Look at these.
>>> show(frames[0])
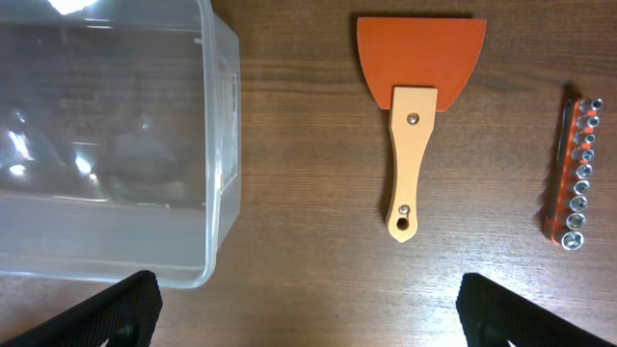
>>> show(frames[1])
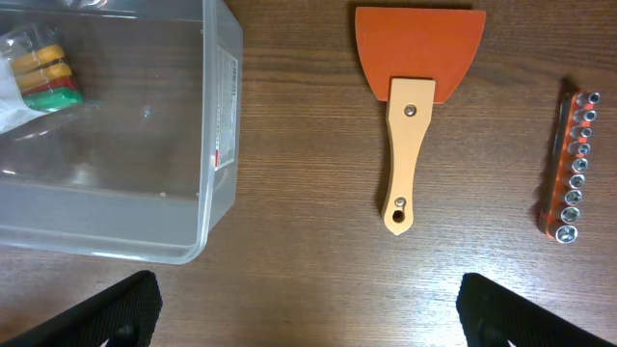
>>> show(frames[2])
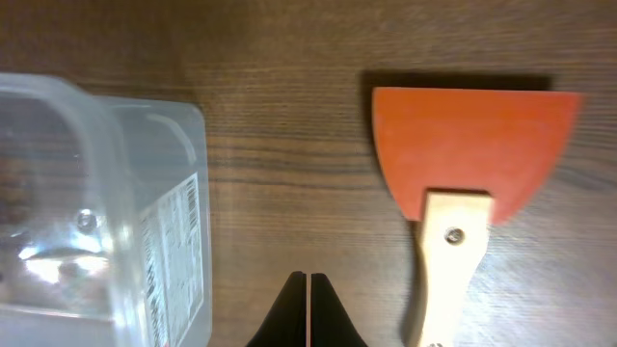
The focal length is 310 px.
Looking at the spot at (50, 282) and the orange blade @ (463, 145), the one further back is the spot at (50, 282).
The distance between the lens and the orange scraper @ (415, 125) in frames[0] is 25.3 cm.
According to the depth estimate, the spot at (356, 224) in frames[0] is 28.7 cm from the camera.
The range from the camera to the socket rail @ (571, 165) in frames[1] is 24.7 cm.
